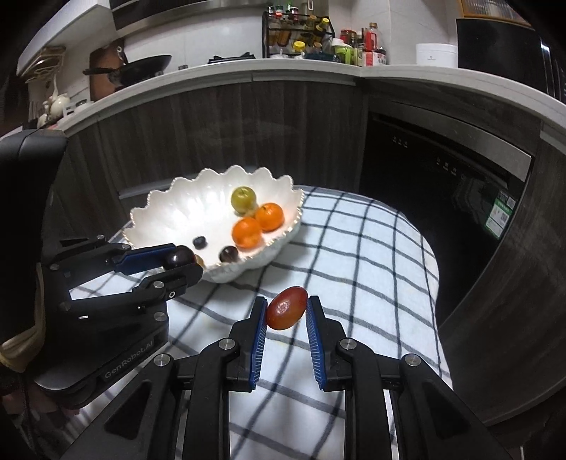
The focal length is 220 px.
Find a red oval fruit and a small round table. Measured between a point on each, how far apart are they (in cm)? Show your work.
Red oval fruit: pixel (287, 308), depth ~ 11.4 cm
Small round table: pixel (389, 248), depth ~ 31.8 cm
Difference in the image plane ~ 16.6 cm
Depth difference = 31.8 - 11.4 = 20.4 cm
Straight-line distance = sqrt(difference in the image plane**2 + depth difference**2) = sqrt(16.6**2 + 20.4**2) = 26.3 cm
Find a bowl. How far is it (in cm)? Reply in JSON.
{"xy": [170, 219], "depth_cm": 36.1}
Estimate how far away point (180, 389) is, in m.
0.062
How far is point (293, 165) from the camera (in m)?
0.771
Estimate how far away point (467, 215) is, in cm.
34.2
